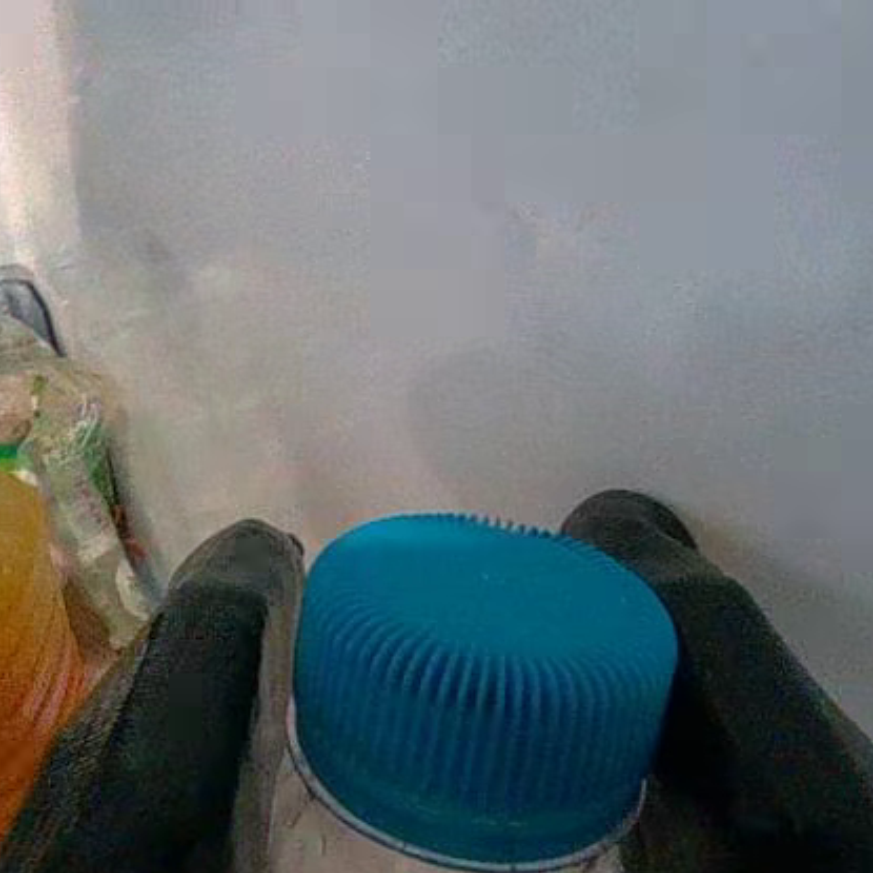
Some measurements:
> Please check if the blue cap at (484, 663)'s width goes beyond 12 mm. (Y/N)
Y.
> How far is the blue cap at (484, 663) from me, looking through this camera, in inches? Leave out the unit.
2.5
